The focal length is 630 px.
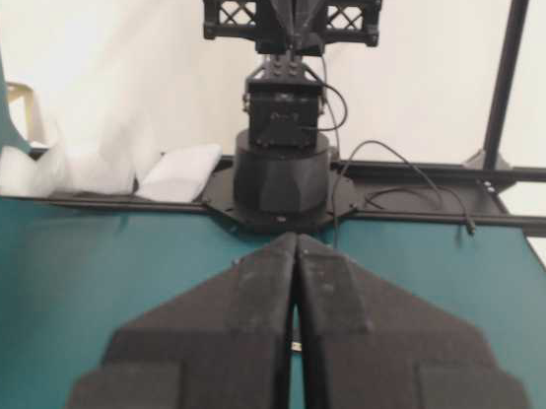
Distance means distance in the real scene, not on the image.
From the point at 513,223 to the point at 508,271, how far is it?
0.364 ft

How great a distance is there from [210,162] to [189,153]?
42 millimetres

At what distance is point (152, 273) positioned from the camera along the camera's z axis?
0.68 meters

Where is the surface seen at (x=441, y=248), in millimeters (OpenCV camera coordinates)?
(199, 53, 740)

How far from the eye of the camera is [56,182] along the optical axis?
851 mm

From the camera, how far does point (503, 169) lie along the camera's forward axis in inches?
38.73

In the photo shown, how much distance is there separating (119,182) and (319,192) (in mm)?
277

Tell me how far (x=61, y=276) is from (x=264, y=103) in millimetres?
294

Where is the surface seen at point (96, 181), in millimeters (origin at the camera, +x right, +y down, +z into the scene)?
(-240, -31, 852)

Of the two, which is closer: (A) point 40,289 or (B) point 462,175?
(A) point 40,289

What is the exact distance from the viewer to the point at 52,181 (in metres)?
0.85

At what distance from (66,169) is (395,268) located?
465 mm

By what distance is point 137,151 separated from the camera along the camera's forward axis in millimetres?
895

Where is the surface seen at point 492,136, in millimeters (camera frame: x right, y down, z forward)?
(352, -109, 1005)

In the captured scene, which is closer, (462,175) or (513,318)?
(513,318)

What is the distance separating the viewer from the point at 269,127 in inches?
28.94

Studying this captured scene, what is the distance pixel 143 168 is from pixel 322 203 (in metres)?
0.27

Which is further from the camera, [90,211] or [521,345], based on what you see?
[90,211]

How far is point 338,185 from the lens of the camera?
0.85 m

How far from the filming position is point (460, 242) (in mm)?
753

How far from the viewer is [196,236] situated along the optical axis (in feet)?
2.45
